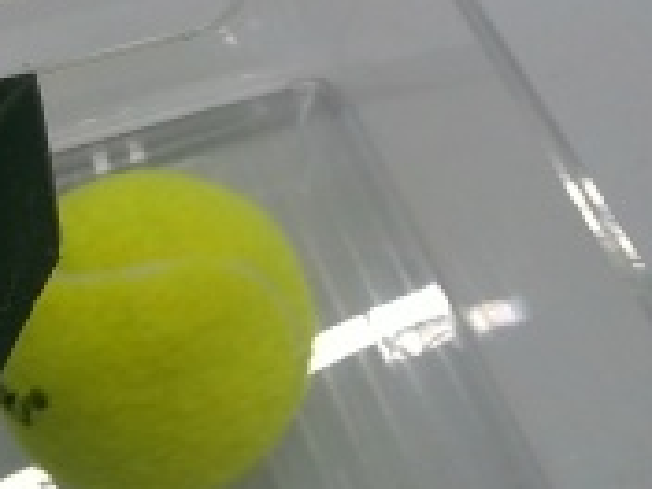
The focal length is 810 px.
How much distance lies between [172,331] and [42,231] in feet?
0.149

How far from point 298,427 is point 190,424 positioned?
0.056m

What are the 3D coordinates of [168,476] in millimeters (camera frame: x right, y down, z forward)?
(-29, 43, 153)

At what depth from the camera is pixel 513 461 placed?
0.203 meters

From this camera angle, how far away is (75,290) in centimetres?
14.0

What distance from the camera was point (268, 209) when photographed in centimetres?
22.4

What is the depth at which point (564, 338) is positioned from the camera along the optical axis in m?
0.220

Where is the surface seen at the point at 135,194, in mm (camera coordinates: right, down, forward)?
(-36, -10, 151)

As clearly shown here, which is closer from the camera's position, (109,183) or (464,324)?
(109,183)

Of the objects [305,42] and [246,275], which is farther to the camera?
[305,42]

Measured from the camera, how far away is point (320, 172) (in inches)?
9.12

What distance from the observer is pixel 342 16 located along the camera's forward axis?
10.23 inches

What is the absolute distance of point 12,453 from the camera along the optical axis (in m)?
0.187

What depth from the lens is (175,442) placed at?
14.8 centimetres

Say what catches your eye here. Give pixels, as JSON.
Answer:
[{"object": "clear plastic tray", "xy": [53, 1]}]

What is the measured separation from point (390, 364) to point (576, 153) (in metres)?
0.094

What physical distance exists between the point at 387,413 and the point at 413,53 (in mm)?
117
